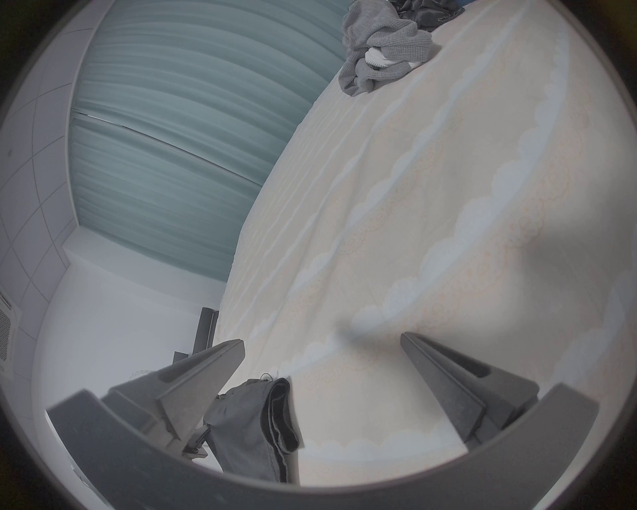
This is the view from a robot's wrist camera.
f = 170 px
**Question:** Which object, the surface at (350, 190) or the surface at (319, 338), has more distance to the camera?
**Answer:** The surface at (350, 190)

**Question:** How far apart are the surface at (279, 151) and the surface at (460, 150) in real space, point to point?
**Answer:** 145.3 cm

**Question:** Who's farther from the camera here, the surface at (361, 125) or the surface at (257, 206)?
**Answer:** The surface at (257, 206)

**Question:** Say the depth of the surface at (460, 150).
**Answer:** 7.6 cm

